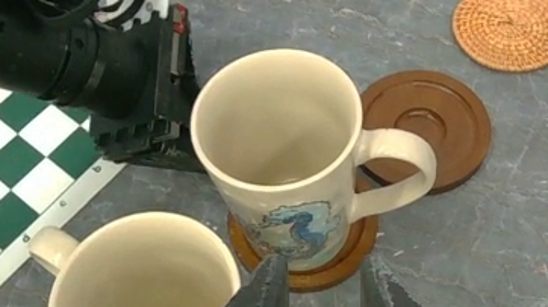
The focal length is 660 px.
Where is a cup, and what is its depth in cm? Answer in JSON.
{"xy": [283, 144], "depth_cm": 40.7}
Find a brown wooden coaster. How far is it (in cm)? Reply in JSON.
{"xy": [314, 280], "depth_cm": 45.3}
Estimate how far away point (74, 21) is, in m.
0.363
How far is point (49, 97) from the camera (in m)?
0.387
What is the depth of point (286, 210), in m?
0.354
